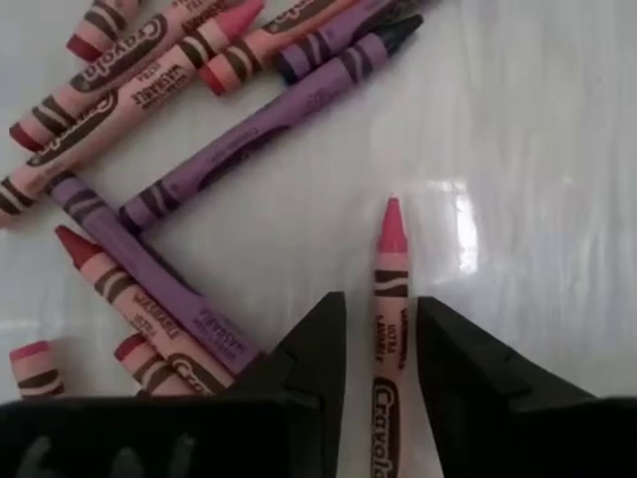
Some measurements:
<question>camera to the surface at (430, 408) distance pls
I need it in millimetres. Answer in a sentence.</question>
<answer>The surface at (430, 408) lies at roughly 91 millimetres from the camera.</answer>
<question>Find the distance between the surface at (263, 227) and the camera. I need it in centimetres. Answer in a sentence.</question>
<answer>The depth of the surface at (263, 227) is 10.8 centimetres.</answer>
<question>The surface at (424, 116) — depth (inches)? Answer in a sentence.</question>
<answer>The surface at (424, 116) sits 4.2 inches from the camera.</answer>
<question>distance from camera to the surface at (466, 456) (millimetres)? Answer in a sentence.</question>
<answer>Looking through the camera, the surface at (466, 456) is about 73 millimetres away.</answer>
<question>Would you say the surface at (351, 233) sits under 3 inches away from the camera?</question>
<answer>No</answer>
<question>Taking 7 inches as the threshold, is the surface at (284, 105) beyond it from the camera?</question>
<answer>No</answer>
